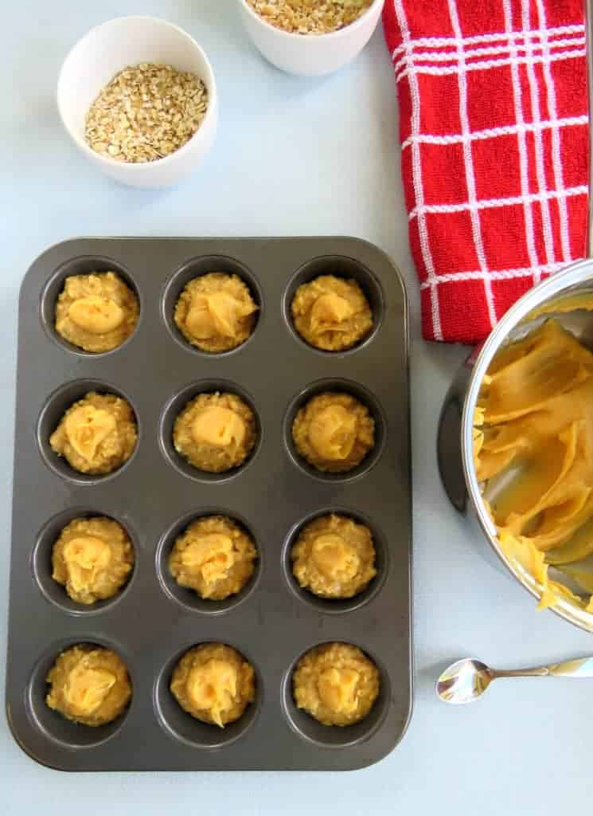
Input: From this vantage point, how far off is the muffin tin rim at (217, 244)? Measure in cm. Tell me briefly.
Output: Maybe 78.6 centimetres.
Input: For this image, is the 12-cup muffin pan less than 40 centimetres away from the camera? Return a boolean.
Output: false
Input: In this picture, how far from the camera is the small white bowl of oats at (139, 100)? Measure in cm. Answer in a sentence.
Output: That's 81.6 centimetres.
